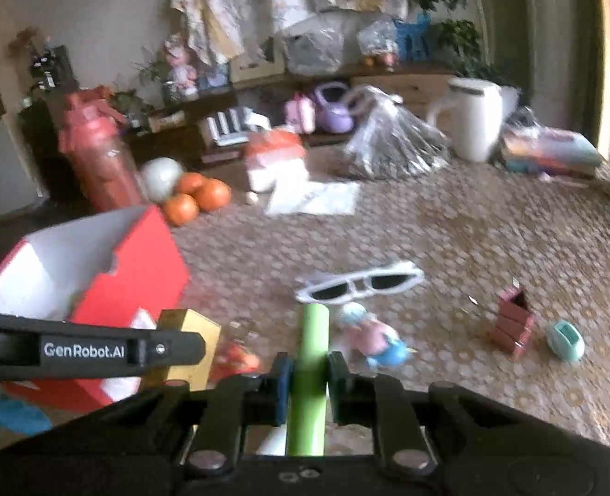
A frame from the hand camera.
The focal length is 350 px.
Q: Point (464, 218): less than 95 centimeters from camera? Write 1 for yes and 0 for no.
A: 1
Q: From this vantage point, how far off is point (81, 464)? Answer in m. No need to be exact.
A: 0.04 meters
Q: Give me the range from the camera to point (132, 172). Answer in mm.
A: 472 millimeters
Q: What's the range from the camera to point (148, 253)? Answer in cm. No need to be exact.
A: 34 centimeters
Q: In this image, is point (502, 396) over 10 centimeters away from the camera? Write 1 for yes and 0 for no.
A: 1
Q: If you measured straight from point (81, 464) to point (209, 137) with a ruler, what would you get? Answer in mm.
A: 2014 millimeters
